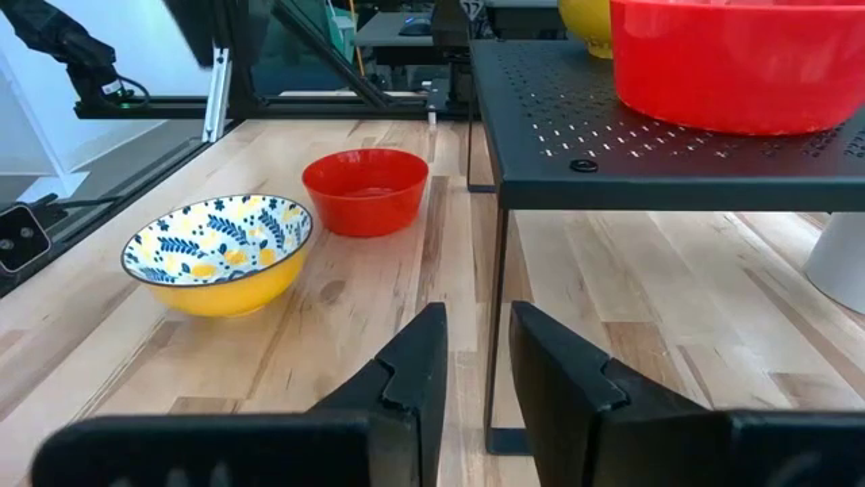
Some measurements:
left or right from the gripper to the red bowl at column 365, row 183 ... left
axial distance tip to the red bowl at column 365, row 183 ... 364 mm
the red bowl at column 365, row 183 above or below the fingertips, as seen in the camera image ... above
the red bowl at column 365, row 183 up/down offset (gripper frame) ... down: 46 mm
